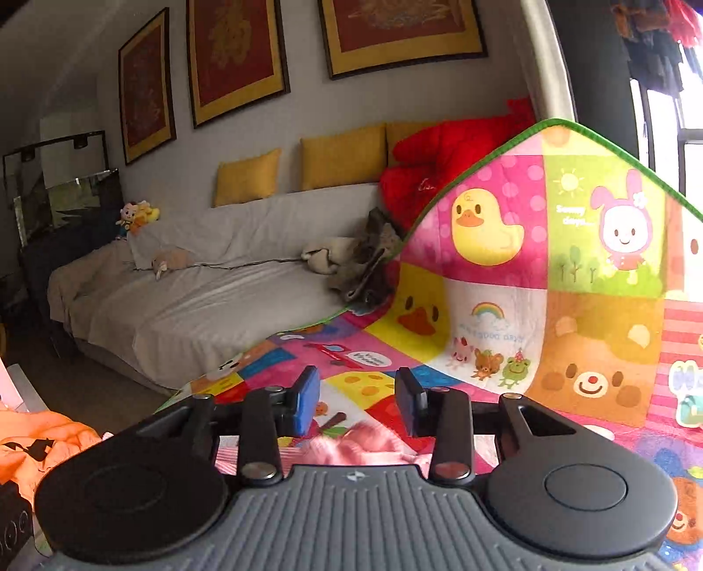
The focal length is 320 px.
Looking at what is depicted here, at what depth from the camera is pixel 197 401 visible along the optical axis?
0.289ft

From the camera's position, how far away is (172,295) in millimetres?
1178

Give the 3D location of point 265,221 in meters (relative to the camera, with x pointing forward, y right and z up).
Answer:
(1.404, -0.411, 0.342)

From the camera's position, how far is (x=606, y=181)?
0.335 meters

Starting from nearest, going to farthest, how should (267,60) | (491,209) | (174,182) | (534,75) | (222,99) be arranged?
(491,209) < (534,75) < (267,60) < (222,99) < (174,182)

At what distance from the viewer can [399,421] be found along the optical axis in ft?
1.156

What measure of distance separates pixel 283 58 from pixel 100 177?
198.0 centimetres

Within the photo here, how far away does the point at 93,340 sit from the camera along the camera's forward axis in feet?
4.080

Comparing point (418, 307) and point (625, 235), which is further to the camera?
point (418, 307)

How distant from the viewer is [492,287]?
1.576 feet

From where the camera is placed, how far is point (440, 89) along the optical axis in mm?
1093

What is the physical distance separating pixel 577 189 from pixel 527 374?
0.940ft

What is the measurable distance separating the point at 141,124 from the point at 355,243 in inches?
79.63

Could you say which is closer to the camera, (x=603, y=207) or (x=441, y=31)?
(x=603, y=207)

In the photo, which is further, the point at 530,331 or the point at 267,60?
the point at 267,60

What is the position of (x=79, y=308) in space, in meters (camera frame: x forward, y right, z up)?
(1.358, -1.568, -0.060)

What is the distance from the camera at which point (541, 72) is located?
23.65 inches

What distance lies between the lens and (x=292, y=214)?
1.335 metres

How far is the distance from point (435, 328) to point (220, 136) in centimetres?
162.6

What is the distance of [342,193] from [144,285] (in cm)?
105.6

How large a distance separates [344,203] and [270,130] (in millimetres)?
652

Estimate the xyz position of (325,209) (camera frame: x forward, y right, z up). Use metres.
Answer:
(1.264, -0.124, 0.351)

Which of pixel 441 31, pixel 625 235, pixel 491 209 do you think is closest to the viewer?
pixel 625 235
